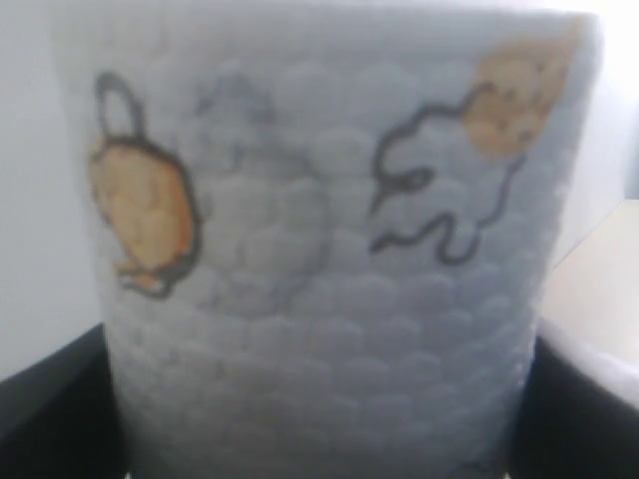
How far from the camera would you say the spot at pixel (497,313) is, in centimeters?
6.6 cm

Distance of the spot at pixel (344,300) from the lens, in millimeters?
59 mm

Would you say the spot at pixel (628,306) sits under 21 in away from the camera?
no

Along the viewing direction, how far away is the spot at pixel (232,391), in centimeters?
6.4 cm

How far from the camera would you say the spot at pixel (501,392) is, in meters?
0.074 m

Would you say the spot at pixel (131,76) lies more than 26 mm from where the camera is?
yes

